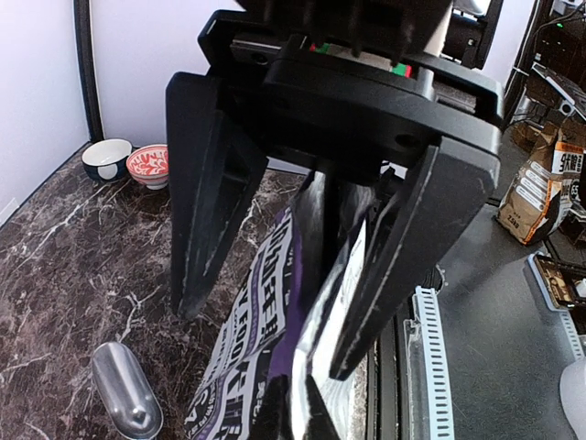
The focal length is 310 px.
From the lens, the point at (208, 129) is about 8 centimetres away.
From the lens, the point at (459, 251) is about 57 centimetres away.
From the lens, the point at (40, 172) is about 58 centimetres away.
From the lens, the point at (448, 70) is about 7 centimetres away.
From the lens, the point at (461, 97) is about 8 centimetres away.
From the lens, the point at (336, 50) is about 8 centimetres away.
